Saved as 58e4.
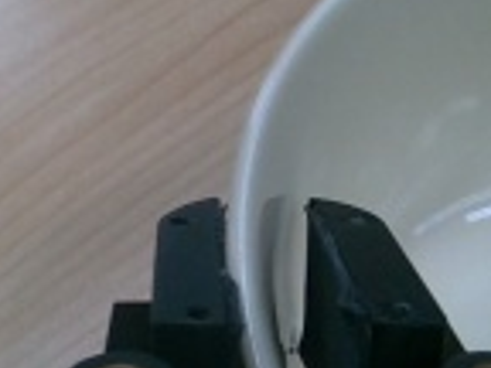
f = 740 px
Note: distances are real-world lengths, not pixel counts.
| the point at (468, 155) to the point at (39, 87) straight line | 14 centimetres |
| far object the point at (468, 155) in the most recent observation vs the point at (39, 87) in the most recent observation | The point at (39, 87) in the most recent observation |
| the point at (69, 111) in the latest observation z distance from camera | 24 centimetres |
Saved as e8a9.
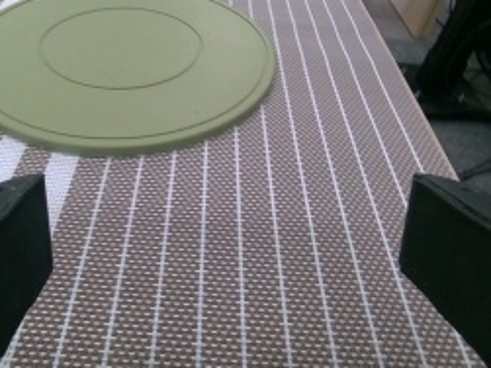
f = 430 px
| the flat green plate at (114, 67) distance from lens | 20 centimetres |
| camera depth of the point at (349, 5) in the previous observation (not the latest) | 12 centimetres |
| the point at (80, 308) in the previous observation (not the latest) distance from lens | 20 centimetres |
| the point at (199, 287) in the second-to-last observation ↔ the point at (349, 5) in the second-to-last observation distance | 6 centimetres |
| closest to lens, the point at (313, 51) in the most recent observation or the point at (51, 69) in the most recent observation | The point at (51, 69) in the most recent observation |
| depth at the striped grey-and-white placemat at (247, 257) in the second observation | 14 centimetres |
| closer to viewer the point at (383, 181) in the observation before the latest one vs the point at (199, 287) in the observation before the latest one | The point at (199, 287) in the observation before the latest one |
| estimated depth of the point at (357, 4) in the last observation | 30 centimetres |
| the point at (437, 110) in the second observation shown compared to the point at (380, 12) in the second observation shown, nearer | The point at (437, 110) in the second observation shown |
